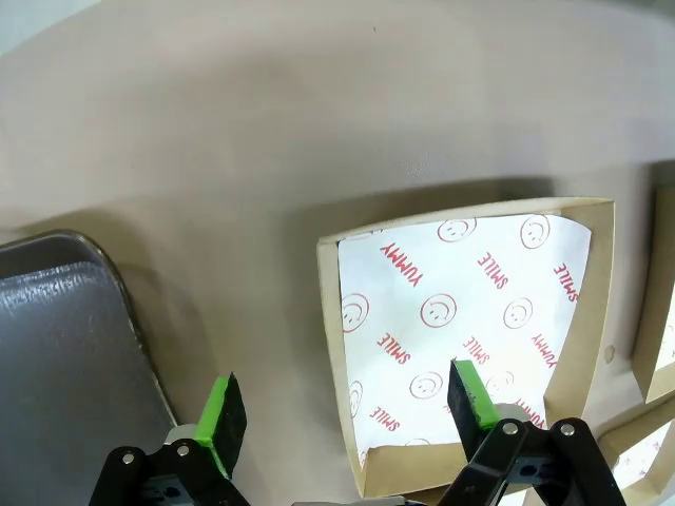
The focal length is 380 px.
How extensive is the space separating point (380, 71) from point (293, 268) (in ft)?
0.31

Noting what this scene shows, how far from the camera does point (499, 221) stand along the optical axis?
0.542 feet

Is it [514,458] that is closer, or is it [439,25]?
[514,458]

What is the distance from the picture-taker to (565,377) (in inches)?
7.30

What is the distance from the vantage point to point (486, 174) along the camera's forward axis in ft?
0.53

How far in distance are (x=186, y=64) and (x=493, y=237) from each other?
0.520 feet

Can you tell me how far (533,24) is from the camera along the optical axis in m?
0.14

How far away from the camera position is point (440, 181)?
0.16 metres

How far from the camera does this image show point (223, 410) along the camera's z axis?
11.1 centimetres

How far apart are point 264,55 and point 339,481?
0.773 ft

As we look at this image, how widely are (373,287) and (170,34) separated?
0.483 ft

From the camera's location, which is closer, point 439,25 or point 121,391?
point 439,25

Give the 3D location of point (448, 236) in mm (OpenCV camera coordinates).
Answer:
(50, -10, 166)

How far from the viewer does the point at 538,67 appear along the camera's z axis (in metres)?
0.15

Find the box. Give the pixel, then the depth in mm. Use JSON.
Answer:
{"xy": [338, 358], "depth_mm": 163}

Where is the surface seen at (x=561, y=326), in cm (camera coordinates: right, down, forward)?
(12.6, 3.8, 18.7)

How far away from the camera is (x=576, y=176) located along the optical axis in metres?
0.16
